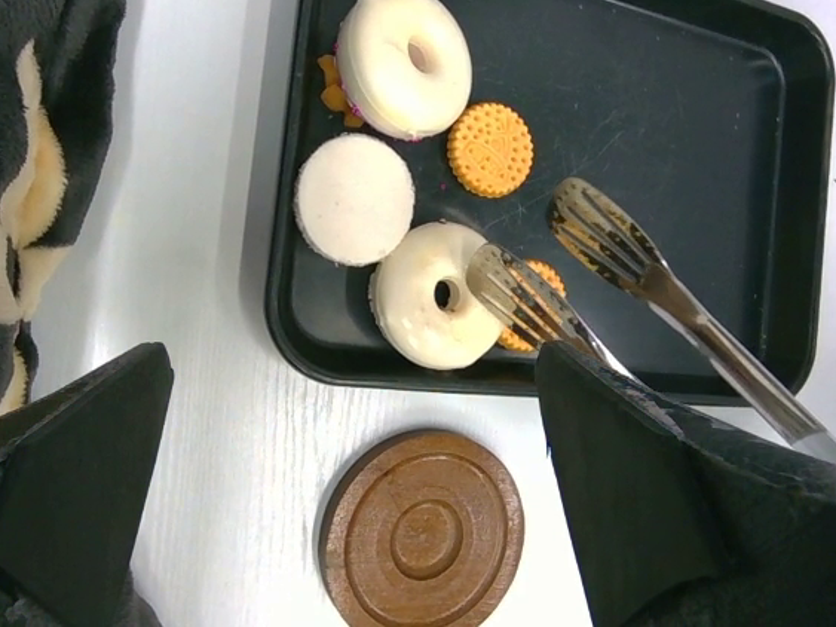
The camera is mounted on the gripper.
How far is the black rectangular tray at (x=663, y=76) beyond where the jaws currently end, along the gripper axis? Answer: about 25.1 cm
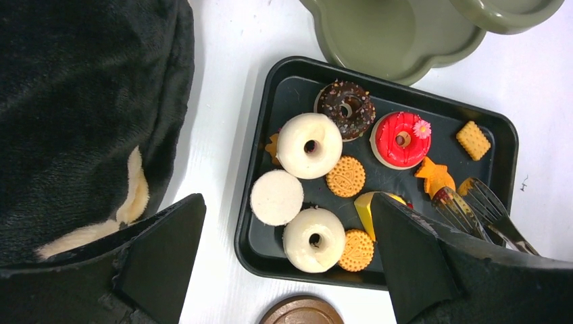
How far is the chocolate donut at (x=342, y=101) beyond where the jaws currently end, along the gripper axis? Answer: about 17.9 cm
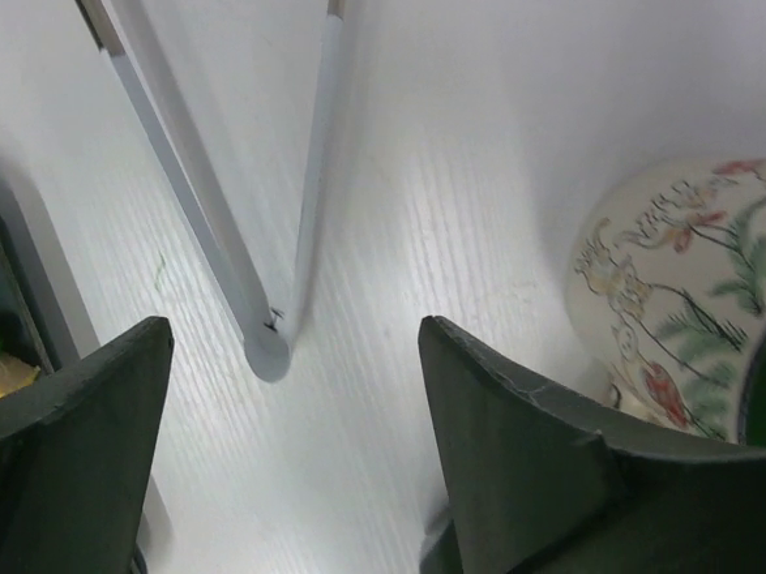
How far is the patterned white mug at (x=711, y=235) beyond where the jaws currently end, along the gripper axis? Answer: about 2.6 cm
